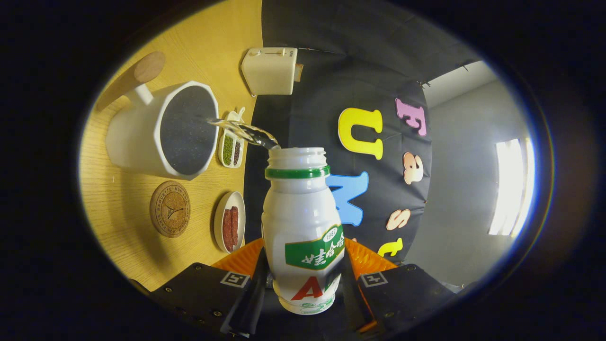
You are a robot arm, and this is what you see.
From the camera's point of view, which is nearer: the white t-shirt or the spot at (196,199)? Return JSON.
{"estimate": null}
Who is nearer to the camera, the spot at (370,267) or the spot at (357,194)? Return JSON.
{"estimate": "spot at (370,267)"}
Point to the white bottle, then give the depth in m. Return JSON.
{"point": [300, 227], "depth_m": 0.08}
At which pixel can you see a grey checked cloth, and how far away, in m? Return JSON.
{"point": null, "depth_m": null}
